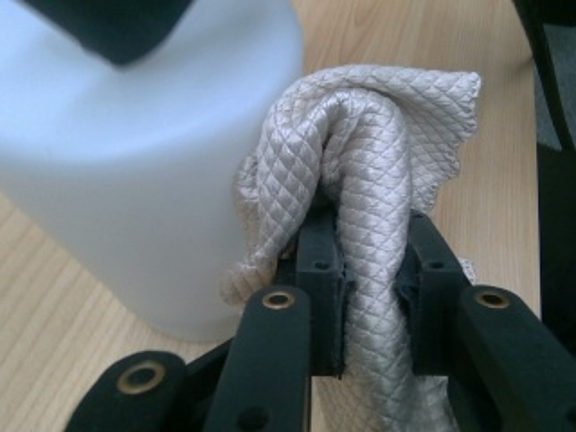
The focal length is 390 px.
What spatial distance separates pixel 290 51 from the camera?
0.085m

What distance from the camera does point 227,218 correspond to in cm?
9.2

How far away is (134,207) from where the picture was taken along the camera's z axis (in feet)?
0.302

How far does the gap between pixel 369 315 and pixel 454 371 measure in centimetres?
1.9

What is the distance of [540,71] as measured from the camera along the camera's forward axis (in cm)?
27.5

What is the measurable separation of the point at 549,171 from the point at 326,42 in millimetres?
180

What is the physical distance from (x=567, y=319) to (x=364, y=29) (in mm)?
237

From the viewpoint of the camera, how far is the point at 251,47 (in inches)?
3.77

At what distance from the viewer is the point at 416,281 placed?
0.258 feet

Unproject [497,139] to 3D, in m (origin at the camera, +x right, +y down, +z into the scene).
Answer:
(0.132, -0.048, 0.234)

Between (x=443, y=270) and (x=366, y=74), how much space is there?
45mm

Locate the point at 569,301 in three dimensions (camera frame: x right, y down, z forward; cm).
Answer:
(15.9, 4.8, 20.6)

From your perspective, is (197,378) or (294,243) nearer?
(197,378)

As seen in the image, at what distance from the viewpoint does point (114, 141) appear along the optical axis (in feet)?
0.262

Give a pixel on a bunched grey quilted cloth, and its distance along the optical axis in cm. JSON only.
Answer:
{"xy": [373, 135], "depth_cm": 8.5}

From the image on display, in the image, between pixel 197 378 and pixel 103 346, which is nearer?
pixel 197 378

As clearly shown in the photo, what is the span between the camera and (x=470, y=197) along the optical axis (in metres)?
0.213

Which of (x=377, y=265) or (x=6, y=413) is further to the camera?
(x=6, y=413)
